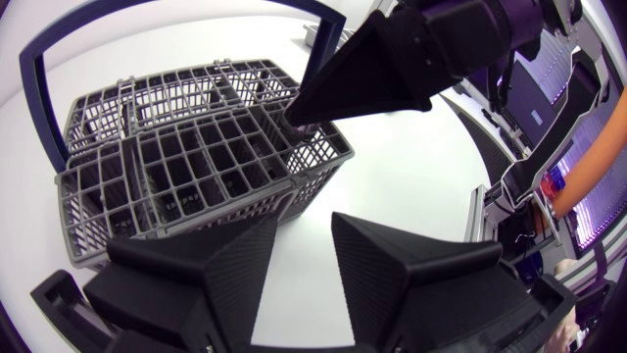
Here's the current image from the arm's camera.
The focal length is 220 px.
**Which of these two is further from the camera: pixel column 414, row 127, pixel column 285, row 136? Tell me briefly.**
Probably pixel column 414, row 127.

**I need to know which of pixel column 313, row 11 and pixel column 458, row 209 is farther from the camera. Tell me briefly.**
My answer is pixel column 458, row 209.

**When you look at this photo, can you tell me which of the two, pixel column 336, row 177 or pixel column 200, row 38, is positioned farther away from the camera that took it? Tell me briefly.**
Pixel column 200, row 38 is further.

**How far back from the lens is pixel column 402, row 57, in inches? Tell me briefly.**
Pixel column 402, row 57 sits about 3.1in away.

